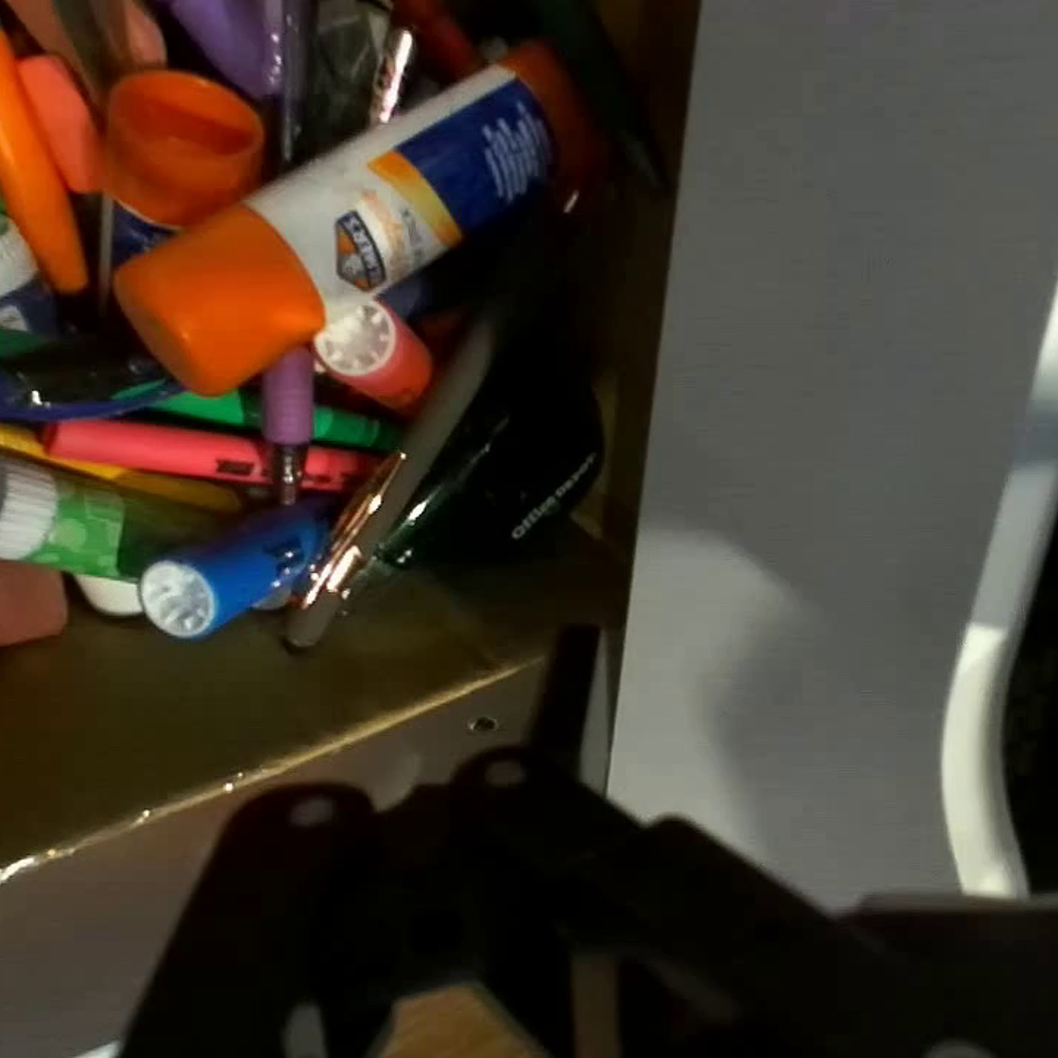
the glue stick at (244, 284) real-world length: 98 mm
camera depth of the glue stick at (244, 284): 192 mm
